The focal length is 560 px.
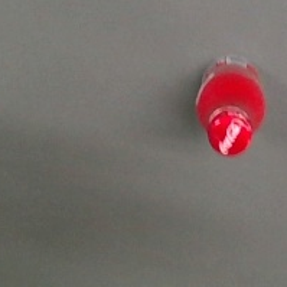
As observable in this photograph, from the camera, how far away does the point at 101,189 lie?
548 mm

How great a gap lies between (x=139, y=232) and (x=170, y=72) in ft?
0.536

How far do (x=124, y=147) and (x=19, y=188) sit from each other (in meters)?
0.113

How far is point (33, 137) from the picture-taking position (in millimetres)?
541

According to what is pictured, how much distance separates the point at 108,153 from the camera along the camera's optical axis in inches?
21.13

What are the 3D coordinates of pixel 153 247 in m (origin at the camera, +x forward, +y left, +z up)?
(0.559, -0.011, -0.104)

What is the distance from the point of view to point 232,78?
39.9cm

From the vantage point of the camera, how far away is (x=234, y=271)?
55.6 centimetres

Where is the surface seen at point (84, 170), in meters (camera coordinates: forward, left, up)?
(0.544, 0.056, -0.026)

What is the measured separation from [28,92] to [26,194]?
0.332ft

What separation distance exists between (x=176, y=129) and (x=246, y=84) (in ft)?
0.459

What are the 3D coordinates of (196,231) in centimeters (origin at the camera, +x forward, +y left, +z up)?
(54.9, -5.3, -8.7)

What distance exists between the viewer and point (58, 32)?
0.510 m

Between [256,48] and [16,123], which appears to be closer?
[256,48]

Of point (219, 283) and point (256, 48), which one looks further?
point (219, 283)

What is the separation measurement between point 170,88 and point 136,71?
0.116 ft

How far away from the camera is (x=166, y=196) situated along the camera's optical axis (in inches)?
21.33

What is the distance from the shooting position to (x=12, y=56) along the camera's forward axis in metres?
0.521

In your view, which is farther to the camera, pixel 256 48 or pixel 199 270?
pixel 199 270

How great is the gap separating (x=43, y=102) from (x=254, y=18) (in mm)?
209

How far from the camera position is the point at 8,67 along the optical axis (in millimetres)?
524
